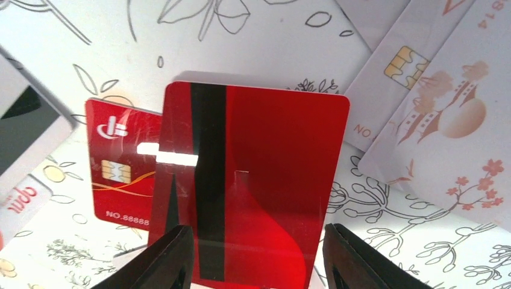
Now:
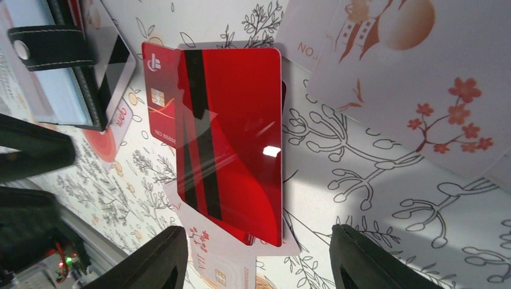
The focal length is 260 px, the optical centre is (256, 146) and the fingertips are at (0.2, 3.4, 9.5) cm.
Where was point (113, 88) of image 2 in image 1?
[11, 160]
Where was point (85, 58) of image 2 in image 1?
out of view
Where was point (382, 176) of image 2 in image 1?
[413, 229]
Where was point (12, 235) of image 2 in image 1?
out of view
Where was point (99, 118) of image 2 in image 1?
out of view
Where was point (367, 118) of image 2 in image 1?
[413, 188]
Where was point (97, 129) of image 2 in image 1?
out of view
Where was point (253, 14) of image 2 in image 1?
[298, 88]
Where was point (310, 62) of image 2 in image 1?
[364, 141]
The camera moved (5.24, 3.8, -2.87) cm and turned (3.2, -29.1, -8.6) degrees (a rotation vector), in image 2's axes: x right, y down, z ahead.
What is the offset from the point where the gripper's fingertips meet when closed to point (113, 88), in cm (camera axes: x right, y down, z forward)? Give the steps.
In image 1: (11, 160)
Lens distortion: small
With the camera's turn undone = (11, 160) rotated by (-3.2, 29.1, 8.6) degrees = (189, 150)
Shift in x = 189 - 113 = 76 px
Pixels from centre = 189 - 256 = -67 px
Depth = (focal length * move right - pixels from centre * move ahead) / shift = (260 * 5.24 - (-67) * (-2.87)) / 76 = (1362.4 - 192.29) / 76 = 1170.11 / 76 = 15.4 cm
Right of the camera = (x - centre x) * depth / focal length = (113 - 256) * 15.4 / 260 = -8.5 cm
Down from the camera = (y - centre y) * depth / focal length = (88 - 146) * 15.4 / 260 = -3.4 cm
From the fingertips = (right, down, depth) - fingertips = (-8.5, -3.4, 15.4) - (0.2, 3.4, 9.5) = (-8.7, -6.8, 5.9) cm
Between the fingers? no
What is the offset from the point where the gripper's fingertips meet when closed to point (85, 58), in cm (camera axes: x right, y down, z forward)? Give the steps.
In image 1: out of view, so can't triangulate
Depth by eye ~ 14.8 cm
Right of the camera ~ -9.9 cm
Down from the camera ~ -5.1 cm
From the fingertips = (right, down, depth) - fingertips = (-9.9, -5.1, 14.8) - (0.2, 3.4, 9.5) = (-10.1, -8.5, 5.3) cm
Between the fingers? no
